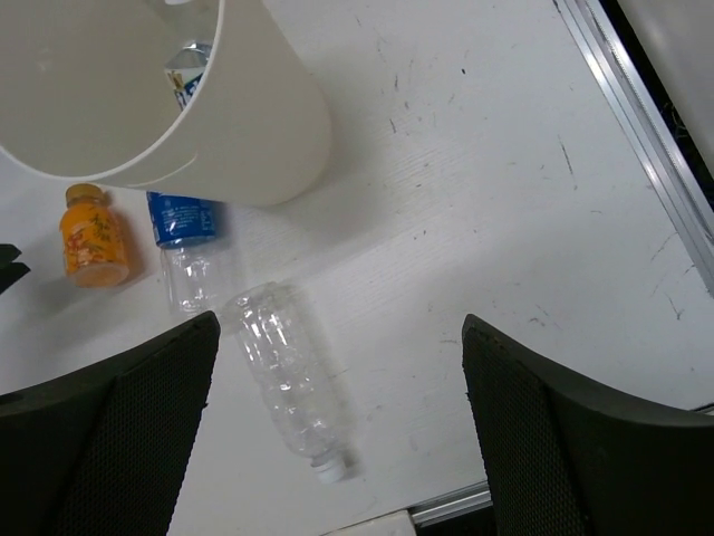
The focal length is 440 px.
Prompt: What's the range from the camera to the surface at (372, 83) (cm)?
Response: 45.9 cm.

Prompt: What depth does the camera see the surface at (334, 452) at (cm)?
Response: 44.9 cm.

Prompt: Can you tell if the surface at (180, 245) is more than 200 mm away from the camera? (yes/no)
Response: Yes.

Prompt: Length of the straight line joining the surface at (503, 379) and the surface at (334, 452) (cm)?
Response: 38.4 cm.

